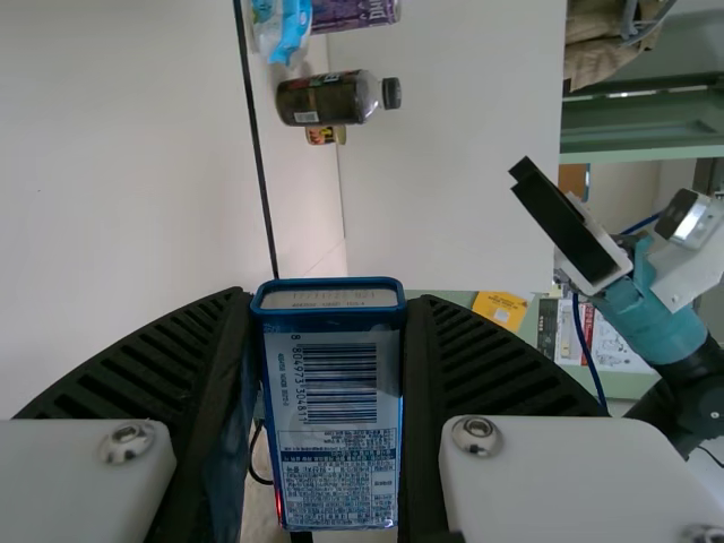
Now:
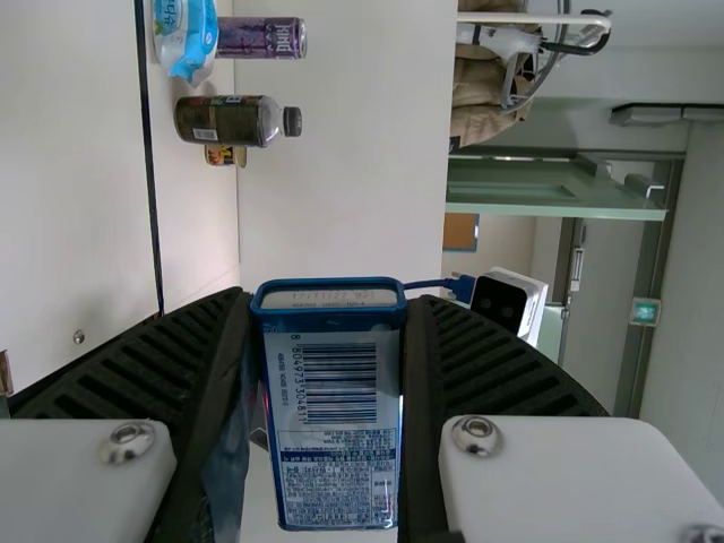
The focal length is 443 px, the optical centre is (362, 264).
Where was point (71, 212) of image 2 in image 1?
[196, 210]
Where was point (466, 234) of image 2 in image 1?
[577, 184]
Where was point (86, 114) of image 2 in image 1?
[200, 115]
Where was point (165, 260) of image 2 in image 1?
[278, 244]
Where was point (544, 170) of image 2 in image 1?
[674, 103]
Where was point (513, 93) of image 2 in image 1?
[636, 19]
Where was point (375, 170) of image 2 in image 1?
[478, 132]
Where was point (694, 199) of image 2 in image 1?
out of view
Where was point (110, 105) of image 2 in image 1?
[219, 102]
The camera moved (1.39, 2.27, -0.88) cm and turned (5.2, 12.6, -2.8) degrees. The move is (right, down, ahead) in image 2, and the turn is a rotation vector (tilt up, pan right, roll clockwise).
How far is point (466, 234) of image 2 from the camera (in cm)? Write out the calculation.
In image 1: (577, 184)
Lens distortion: small
Corrected for the turn = (577, 184) rotated by (-5.2, -12.6, 2.8) degrees = (467, 237)
Parallax in y = 237 - 234 = 3 px, too small to triangulate
Estimated depth: about 307.3 cm
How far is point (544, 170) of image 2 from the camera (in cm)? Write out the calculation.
In image 1: (674, 103)
Lens distortion: small
Corrected for the turn = (674, 103) rotated by (-5.2, -12.6, 2.8) degrees = (546, 174)
Parallax in y = 174 - 170 = 4 px, too small to triangulate
Estimated depth: about 227.0 cm
